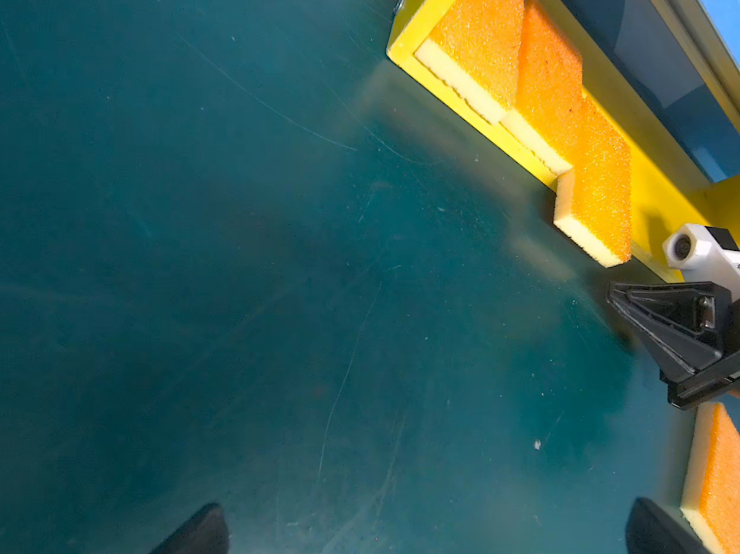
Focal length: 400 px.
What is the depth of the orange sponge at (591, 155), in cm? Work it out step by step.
Real size ≈ 12.2 cm
Edge pixels: (591, 101), (592, 256)
Apparent size = √((592 − 591)² + (256 − 101)²) = 155 px
Distance = focal length × real size ÷ apparent size = 400 × 12.2 ÷ 155 = 31.5 cm
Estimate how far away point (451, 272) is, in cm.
23.3
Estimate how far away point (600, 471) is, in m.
0.28
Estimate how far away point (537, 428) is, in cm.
24.7
